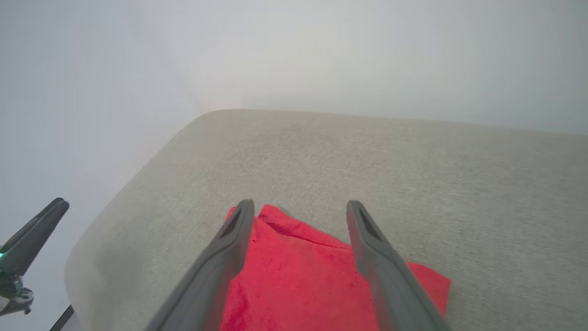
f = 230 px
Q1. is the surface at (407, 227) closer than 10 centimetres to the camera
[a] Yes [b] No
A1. [b]

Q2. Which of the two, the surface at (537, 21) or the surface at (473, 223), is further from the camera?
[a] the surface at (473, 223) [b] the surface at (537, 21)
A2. [b]

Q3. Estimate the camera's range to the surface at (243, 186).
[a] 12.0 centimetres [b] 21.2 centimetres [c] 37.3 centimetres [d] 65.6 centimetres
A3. [c]

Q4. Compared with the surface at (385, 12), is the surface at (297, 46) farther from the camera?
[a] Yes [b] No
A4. [a]

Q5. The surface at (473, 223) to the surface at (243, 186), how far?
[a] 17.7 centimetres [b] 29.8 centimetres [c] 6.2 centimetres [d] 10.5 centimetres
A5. [b]

